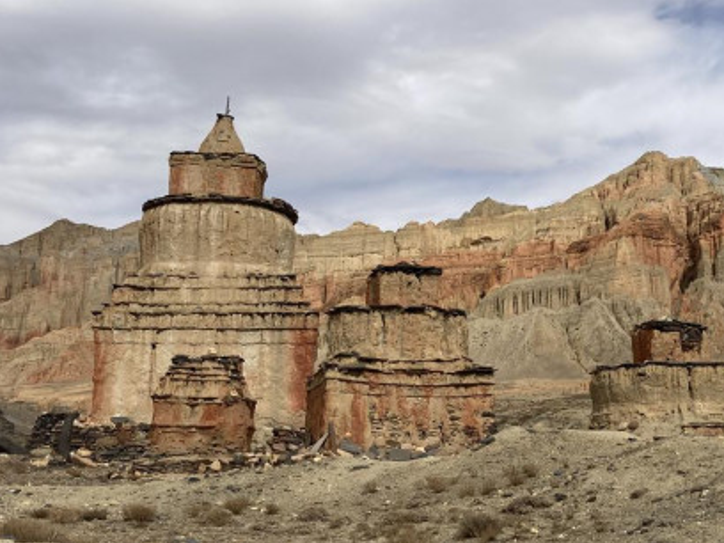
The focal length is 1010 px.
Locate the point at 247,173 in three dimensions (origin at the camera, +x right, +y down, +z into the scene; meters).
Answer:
(-4.74, -4.09, 41.90)

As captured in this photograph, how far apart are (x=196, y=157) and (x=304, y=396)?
37.2ft

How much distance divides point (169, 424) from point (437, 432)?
745cm

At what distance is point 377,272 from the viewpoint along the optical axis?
31.0 m

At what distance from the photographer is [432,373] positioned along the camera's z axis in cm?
2861

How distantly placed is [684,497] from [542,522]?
214 cm

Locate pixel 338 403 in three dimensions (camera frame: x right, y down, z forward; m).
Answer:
(-0.65, 3.63, 27.97)

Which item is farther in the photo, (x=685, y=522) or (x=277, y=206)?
(x=277, y=206)

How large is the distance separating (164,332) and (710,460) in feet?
79.8

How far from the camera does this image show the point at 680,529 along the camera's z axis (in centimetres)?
1370

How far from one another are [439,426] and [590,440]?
993cm

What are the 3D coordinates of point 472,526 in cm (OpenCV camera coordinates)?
(165, 378, 1514)

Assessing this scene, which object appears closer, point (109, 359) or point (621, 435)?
point (621, 435)

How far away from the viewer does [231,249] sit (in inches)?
1555

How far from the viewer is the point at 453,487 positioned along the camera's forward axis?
18.2 metres

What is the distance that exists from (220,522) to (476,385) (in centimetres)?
1316

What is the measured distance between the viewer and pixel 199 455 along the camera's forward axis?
2699 centimetres

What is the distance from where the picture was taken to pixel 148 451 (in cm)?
2892

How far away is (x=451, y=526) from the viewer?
15.8 metres

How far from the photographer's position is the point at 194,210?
39689mm

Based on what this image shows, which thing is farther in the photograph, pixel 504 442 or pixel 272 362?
pixel 272 362

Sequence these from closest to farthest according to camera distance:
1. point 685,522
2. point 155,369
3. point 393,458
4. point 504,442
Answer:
point 685,522 → point 504,442 → point 393,458 → point 155,369

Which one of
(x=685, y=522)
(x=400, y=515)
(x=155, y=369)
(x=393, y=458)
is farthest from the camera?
(x=155, y=369)
